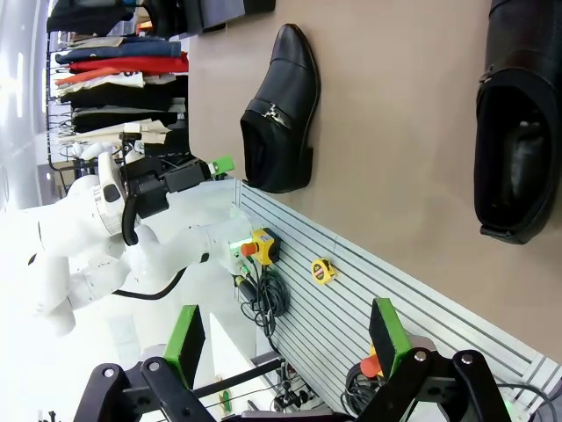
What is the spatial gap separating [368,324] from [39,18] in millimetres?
5284

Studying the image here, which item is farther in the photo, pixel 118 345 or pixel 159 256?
pixel 118 345

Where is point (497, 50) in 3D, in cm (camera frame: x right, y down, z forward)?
(17.0, -13.0, 18.5)

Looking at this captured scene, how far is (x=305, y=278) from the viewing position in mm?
833

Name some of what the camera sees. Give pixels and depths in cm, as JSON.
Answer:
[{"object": "yellow tape measure", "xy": [322, 270], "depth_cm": 73.3}]

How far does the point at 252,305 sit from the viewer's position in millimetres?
1063

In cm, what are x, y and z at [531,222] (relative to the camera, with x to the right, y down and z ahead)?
(17.5, 0.4, 17.5)

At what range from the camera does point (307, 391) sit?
2.981ft

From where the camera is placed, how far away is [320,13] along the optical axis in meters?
0.421

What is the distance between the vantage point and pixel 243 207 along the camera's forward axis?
3.533ft

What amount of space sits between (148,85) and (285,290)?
4.622 ft

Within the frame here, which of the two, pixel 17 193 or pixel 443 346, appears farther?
pixel 17 193

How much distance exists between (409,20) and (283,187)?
30.8cm

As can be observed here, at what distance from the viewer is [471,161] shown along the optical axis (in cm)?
28.5

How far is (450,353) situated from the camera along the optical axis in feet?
1.536

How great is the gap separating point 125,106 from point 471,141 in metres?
1.762

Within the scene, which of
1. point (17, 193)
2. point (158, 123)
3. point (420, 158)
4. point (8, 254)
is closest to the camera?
point (420, 158)

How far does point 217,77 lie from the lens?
0.767 meters
